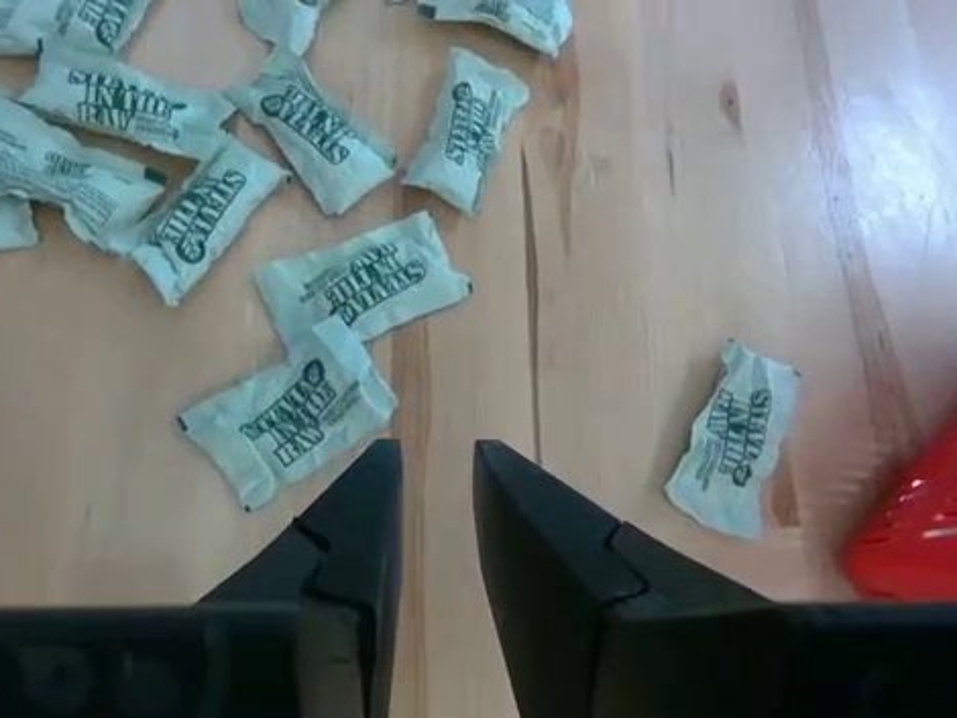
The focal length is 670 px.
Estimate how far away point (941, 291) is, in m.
0.240
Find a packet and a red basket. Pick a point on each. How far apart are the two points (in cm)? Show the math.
Packet: pixel (273, 428), depth: about 18.1 cm
Red basket: pixel (933, 531), depth: about 17.3 cm
Difference in the image plane: about 17.7 cm
Depth difference = 18.1 - 17.3 = 0.8 cm
Total distance = sqrt(difference in the image plane^2 + depth difference^2) = sqrt(17.7^2 + 0.8^2) = 17.7 cm
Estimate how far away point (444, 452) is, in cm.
19.1
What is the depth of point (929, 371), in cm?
23.0
